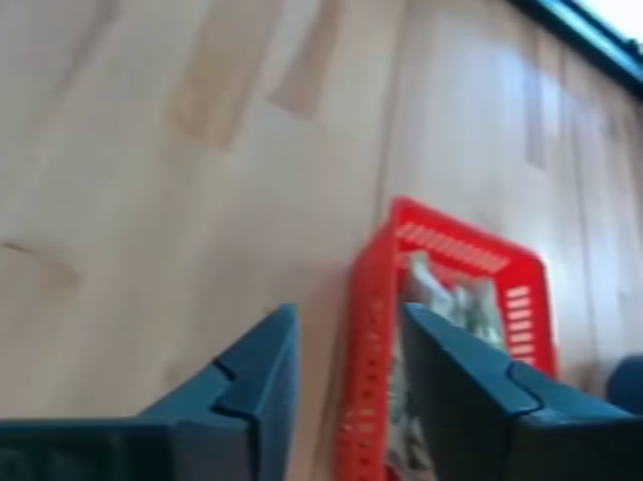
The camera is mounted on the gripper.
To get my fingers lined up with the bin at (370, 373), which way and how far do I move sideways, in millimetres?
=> right: 14
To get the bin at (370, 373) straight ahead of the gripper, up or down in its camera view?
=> down
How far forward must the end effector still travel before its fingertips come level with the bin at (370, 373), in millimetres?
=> 80
